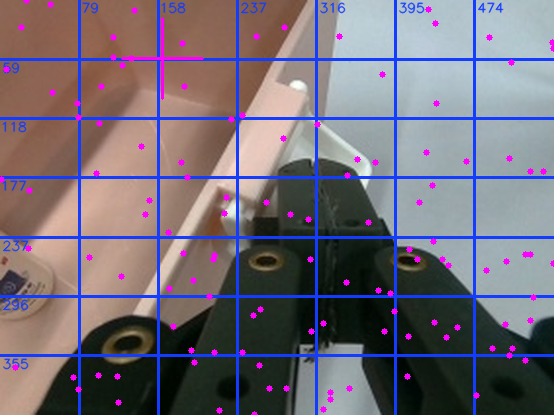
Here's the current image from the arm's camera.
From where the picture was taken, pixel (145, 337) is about 6.2 cm away.
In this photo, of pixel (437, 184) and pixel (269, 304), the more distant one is pixel (437, 184).
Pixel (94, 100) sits 26.7 cm from the camera.
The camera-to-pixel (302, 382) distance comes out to 18.7 cm.
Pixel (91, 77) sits 25.8 cm from the camera.
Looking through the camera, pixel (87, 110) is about 26.3 cm away.
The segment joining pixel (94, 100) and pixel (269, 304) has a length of 24.5 cm.
